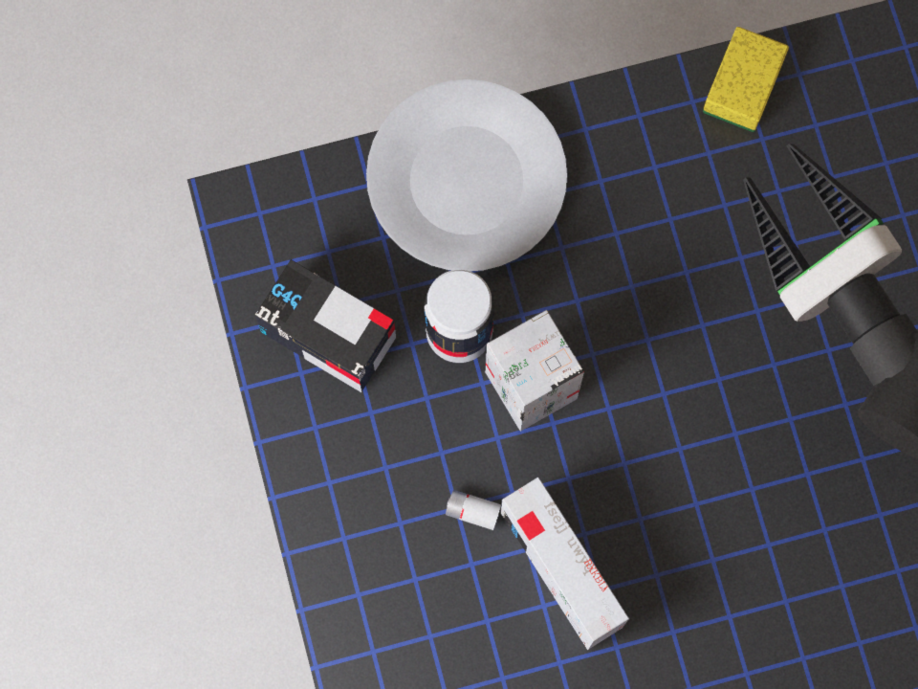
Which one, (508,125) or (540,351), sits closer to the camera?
(540,351)

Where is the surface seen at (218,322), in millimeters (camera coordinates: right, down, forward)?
(-321, -29, 2948)

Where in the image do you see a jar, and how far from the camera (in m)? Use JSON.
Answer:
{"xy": [459, 316], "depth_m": 2.099}

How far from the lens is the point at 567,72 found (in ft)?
9.932

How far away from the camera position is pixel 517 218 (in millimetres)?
2248

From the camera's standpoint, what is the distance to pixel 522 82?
9.921 feet

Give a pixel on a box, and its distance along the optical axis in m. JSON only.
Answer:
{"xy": [326, 325], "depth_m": 2.151}

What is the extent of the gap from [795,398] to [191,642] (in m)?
0.992

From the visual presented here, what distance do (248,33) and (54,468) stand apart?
653mm

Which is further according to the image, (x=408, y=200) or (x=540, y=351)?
(x=408, y=200)

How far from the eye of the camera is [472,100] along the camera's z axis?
2.268m

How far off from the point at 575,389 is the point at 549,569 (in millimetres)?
184

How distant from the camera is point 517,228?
2242mm

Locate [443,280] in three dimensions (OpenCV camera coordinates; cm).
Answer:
(-1.5, -6.1, 210.7)

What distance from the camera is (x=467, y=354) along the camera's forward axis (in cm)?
218.4

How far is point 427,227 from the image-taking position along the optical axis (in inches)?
88.45

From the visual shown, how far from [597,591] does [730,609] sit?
163 millimetres

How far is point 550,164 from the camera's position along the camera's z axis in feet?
7.384

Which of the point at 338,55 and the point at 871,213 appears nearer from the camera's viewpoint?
the point at 871,213
